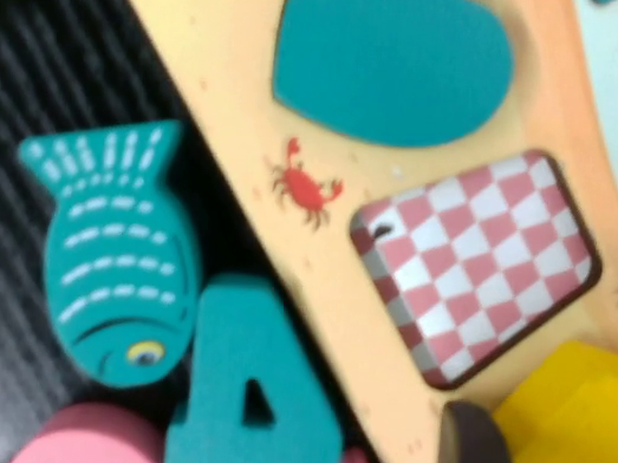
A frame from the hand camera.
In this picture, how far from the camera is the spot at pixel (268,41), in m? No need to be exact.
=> I'd say 0.11m.
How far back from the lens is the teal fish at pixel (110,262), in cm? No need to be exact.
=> 10cm, roughly.
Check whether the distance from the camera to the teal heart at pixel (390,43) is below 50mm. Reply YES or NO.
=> NO.
